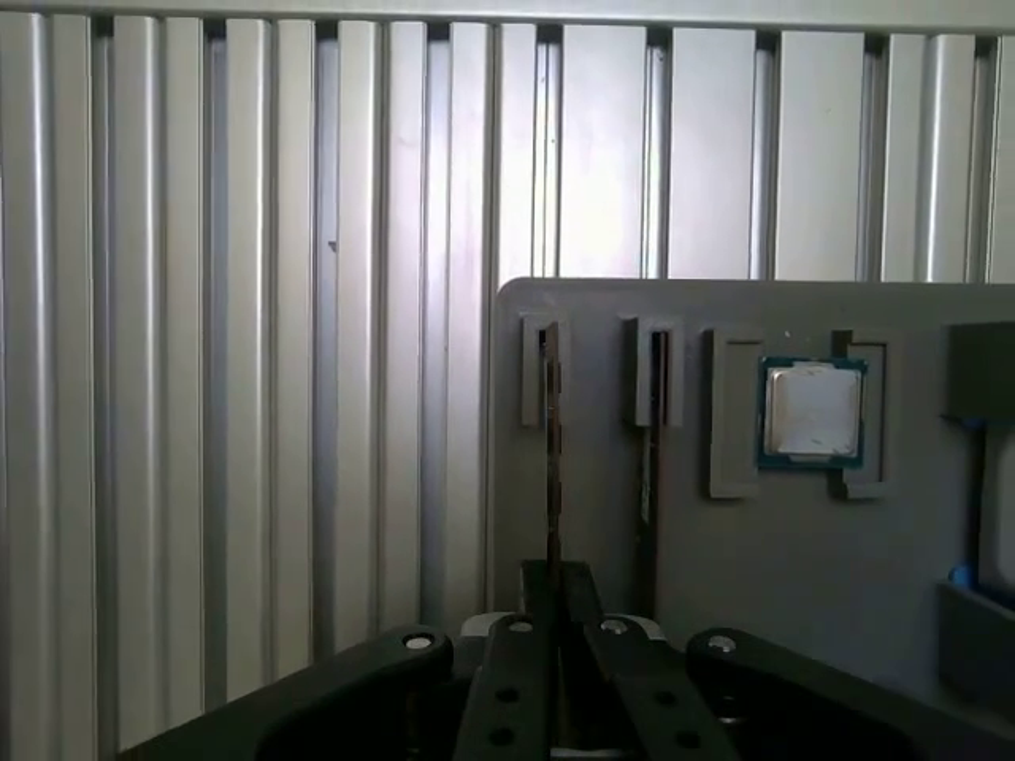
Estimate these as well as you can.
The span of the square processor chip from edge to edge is 3.5 centimetres.
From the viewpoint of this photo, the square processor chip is 20.9 centimetres away.
